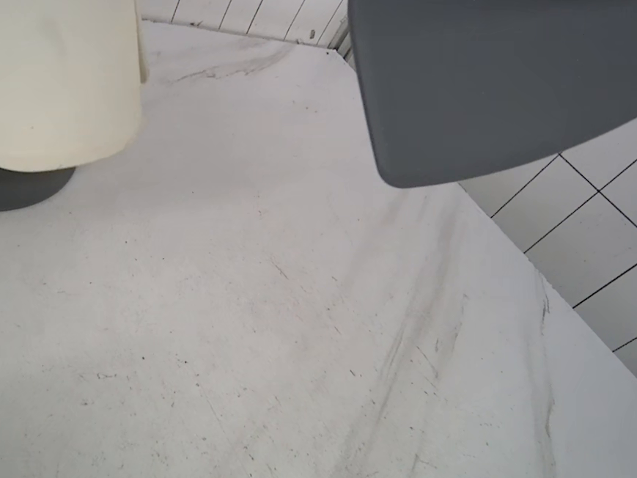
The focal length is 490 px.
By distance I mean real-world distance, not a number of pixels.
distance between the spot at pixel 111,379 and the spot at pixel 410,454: 20.2 cm
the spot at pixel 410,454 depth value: 34.7 cm
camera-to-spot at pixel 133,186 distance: 34.7 cm
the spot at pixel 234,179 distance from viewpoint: 42.2 cm
